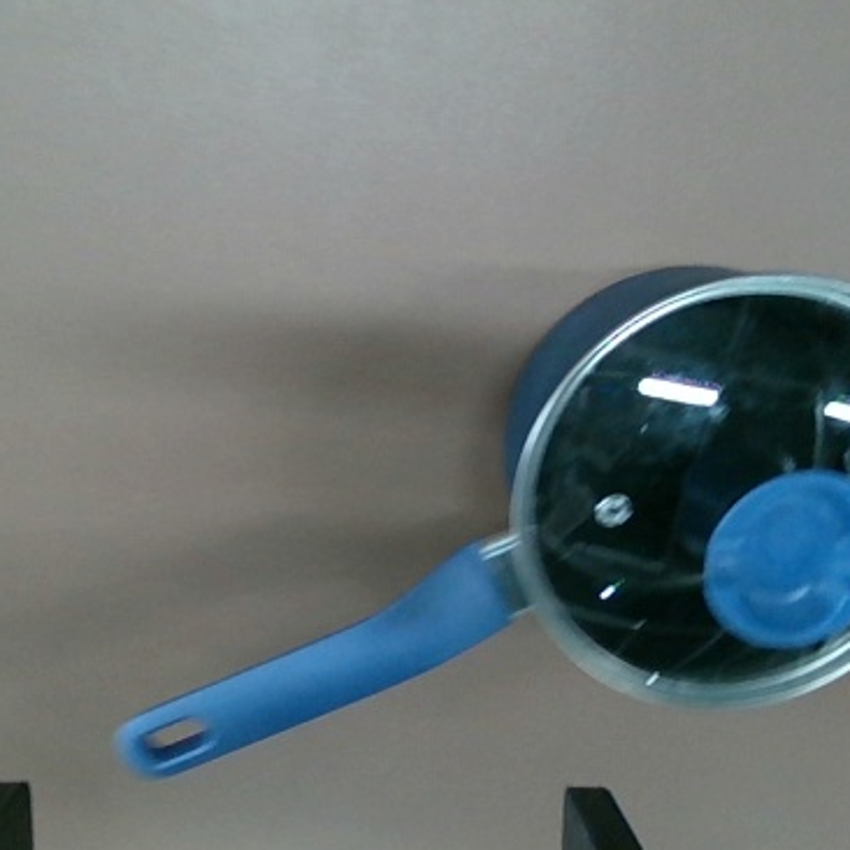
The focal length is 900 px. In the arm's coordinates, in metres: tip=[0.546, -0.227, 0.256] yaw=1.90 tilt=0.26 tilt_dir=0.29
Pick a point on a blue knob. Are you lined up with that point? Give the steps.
Blue knob: pixel (786, 563)
Going straight down, the gripper lands at: (339, 402)
Offset right in the image ≈ 0.151 m
Offset up in the image ≈ -0.022 m
Image right, in the arm's axes = (cos(yaw), sin(yaw)) = (cos(1.90), sin(1.90)) = (-0.323, 0.946)
Image up, in the arm's axes = (-sin(yaw), cos(yaw)) = (-0.946, -0.323)
Move = offset right * image right + offset up * image up = 0.151 * (-0.323, 0.946) + (-0.022) * (-0.946, -0.323) = (-0.028, 0.150) m
Target = tip + move = (0.546, -0.227) + (-0.028, 0.150) = (0.518, -0.077) m
Distance to move = sqrt((-0.028)^2 + 0.150^2) = 0.153 m
Lined up (within 0.02 m)? 0.153 >= 0.02, so no
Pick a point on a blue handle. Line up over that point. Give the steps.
Blue handle: pixel (456, 609)
Going straight down, the gripper lands at: (339, 402)
Offset right in the image ≈ 0.046 m
Offset up in the image ≈ -0.059 m
Image right, in the arm's axes = (cos(yaw), sin(yaw)) = (cos(1.90), sin(1.90)) = (-0.323, 0.946)
Image up, in the arm's axes = (-sin(yaw), cos(yaw)) = (-0.946, -0.323)
Move = offset right * image right + offset up * image up = 0.046 * (-0.323, 0.946) + (-0.059) * (-0.946, -0.323) = (0.041, 0.063) m
Target = tip + move = (0.546, -0.227) + (0.041, 0.063) = (0.587, -0.164) m
Distance to move = sqrt(0.041^2 + 0.063^2) = 0.075 m
Lined up already (within 0.02 m)? 0.075 >= 0.02, so no
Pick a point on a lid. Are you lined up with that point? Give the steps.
Lid: pixel (739, 500)
Going straight down, the gripper lands at: (339, 402)
Offset right in the image ≈ 0.146 m
Offset up in the image ≈ -0.012 m
Image right, in the arm's axes = (cos(yaw), sin(yaw)) = (cos(1.90), sin(1.90)) = (-0.323, 0.946)
Image up, in the arm's axes = (-sin(yaw), cos(yaw)) = (-0.946, -0.323)
Move = offset right * image right + offset up * image up = 0.146 * (-0.323, 0.946) + (-0.012) * (-0.946, -0.323) = (-0.036, 0.142) m
Target = tip + move = (0.546, -0.227) + (-0.036, 0.142) = (0.510, -0.085) m
Distance to move = sqrt((-0.036)^2 + 0.142^2) = 0.146 m
Lined up (within 0.02 m)? 0.146 >= 0.02, so no
